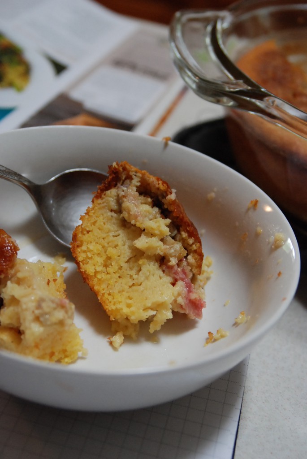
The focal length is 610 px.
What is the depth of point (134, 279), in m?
0.258
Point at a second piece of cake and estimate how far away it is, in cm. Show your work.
Position in the image: (139, 252)
Edges: (117, 163), (158, 329)
Span in the image = sqrt((158 - 117)**2 + (329 - 163)**2) = 171 px
Actual span ~ 7.3 cm
Depth = focal length * actual span / span in the image = 610 * 7.3 / 171 = 26.0 cm
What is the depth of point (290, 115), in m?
0.274
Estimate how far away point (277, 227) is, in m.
0.255
